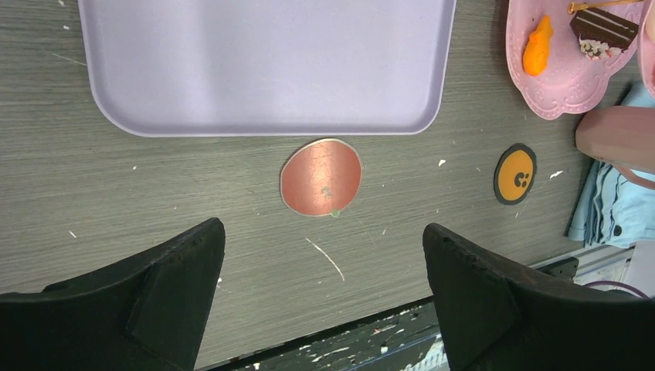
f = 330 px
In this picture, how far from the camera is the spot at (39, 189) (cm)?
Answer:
23.9
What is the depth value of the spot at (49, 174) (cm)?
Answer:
23.9
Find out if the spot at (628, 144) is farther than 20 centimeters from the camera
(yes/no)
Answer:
yes
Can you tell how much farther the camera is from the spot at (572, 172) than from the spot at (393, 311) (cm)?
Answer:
7.4
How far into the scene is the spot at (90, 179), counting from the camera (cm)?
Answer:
25.0
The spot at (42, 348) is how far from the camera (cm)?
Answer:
5.7
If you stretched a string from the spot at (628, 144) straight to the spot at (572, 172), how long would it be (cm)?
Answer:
10.1
